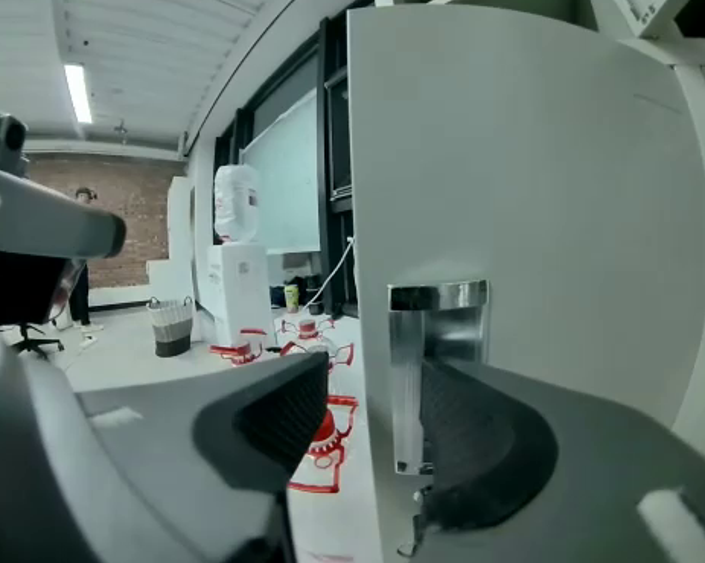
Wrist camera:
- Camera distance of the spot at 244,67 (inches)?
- About 63.3 inches.
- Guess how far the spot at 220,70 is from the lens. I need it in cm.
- Somewhere near 179.0 centimetres.
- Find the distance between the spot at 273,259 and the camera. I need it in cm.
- 213.9 centimetres.
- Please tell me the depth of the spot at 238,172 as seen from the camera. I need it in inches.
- Looks like 47.4 inches.
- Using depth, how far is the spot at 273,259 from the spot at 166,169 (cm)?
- I'd say 333.0 centimetres.
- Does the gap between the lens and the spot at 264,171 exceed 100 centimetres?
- yep
